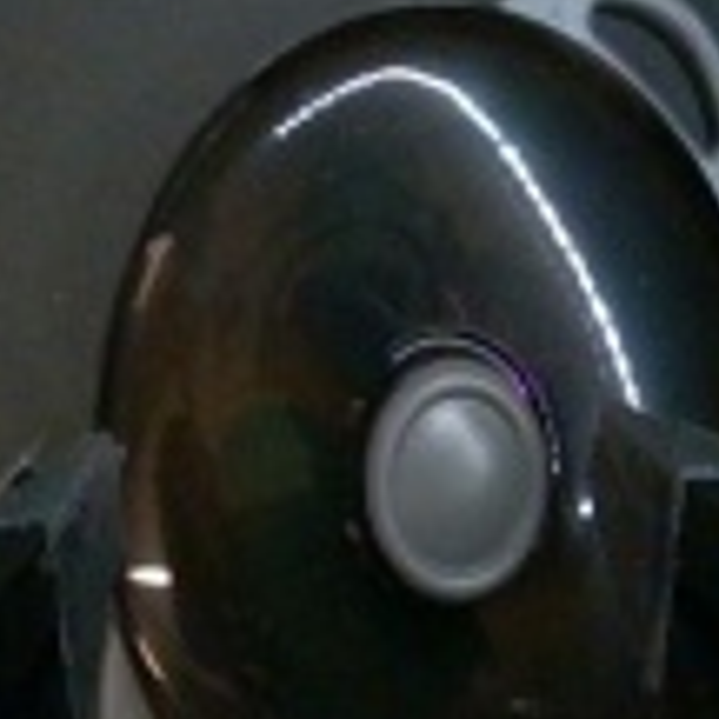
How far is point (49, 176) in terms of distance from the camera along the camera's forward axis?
8.00 inches

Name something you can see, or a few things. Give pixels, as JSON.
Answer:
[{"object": "pot lid", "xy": [456, 429]}]

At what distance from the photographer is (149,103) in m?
0.205

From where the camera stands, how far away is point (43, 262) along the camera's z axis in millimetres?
203

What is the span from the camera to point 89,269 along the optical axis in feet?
0.668

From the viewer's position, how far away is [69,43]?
204mm
